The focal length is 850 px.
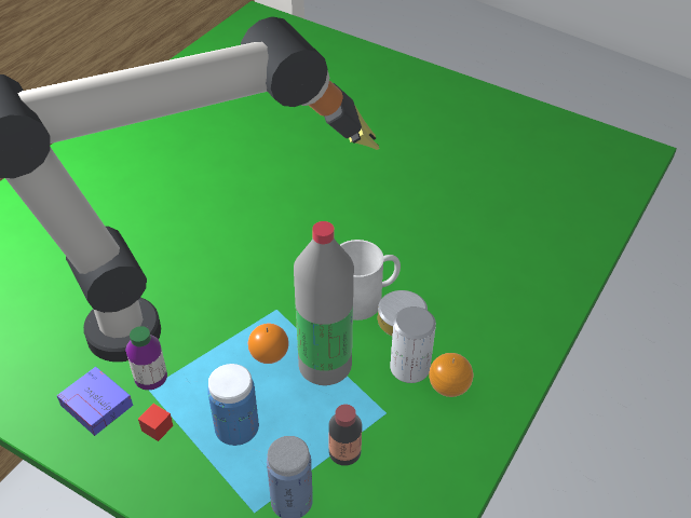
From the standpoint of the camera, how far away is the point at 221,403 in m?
1.227

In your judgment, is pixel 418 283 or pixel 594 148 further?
pixel 594 148

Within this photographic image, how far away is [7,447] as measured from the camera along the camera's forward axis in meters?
1.323

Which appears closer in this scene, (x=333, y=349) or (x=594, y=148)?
(x=333, y=349)

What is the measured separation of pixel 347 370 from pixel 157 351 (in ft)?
0.988

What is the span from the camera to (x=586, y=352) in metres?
2.389

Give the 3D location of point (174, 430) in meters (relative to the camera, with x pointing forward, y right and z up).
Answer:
(1.324, -0.263, -0.264)

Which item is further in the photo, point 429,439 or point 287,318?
point 287,318

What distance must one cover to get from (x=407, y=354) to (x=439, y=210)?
0.431 metres

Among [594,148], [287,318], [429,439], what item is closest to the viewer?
[429,439]

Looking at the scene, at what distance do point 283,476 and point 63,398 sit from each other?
40.8cm

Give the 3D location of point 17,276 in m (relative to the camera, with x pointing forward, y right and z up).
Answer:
(1.544, -0.583, -0.032)

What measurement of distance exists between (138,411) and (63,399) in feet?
0.375

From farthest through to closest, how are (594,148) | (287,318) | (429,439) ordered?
1. (594,148)
2. (287,318)
3. (429,439)

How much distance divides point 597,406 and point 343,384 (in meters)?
1.127

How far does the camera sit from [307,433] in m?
1.320

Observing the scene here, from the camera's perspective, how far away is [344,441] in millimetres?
1233

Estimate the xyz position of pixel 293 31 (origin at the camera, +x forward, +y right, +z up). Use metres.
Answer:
(1.236, -0.075, 0.328)

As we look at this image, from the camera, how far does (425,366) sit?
136.3cm

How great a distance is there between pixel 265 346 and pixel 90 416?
0.283 meters

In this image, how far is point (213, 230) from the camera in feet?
5.349

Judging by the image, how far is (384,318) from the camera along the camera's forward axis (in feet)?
4.718

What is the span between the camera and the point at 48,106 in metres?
1.082
